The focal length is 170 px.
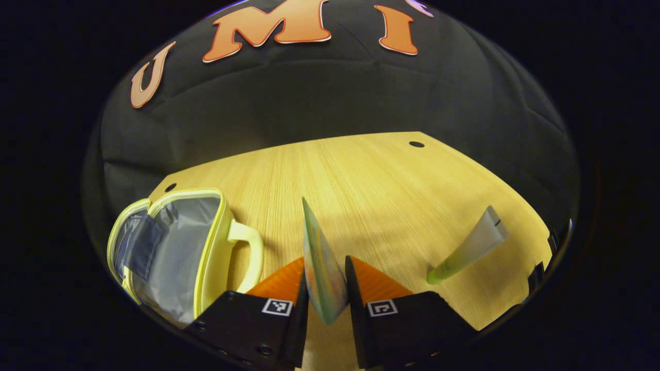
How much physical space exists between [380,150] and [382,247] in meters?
0.34

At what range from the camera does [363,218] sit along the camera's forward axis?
259mm

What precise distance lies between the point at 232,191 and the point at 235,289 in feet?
0.88

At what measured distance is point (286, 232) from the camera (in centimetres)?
24.7

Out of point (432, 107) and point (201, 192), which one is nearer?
point (201, 192)

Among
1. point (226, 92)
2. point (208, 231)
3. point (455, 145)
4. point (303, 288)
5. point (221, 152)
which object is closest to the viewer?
point (303, 288)

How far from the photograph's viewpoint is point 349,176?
0.36 metres

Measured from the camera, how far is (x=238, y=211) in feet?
0.96

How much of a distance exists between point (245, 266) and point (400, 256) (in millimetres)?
219

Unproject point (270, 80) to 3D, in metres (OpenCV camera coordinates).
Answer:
(-0.169, -0.353, 0.355)

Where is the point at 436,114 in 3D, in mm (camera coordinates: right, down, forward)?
(466, -365, 533)

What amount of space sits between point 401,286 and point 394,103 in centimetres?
61.2

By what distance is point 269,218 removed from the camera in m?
0.27

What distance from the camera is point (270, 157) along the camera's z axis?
0.47 meters

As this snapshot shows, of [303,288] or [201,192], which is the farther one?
[201,192]

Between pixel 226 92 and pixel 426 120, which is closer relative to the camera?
pixel 226 92

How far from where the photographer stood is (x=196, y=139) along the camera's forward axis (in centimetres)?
40.6

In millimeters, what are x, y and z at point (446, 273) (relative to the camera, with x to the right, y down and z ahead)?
(129, 107, 124)

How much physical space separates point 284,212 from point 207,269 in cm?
18.0

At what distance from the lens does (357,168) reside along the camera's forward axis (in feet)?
1.27

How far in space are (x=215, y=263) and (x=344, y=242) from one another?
0.18m

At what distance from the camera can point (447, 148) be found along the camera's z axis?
46.9 cm

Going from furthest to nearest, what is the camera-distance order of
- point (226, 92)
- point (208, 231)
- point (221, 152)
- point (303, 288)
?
point (221, 152), point (226, 92), point (208, 231), point (303, 288)
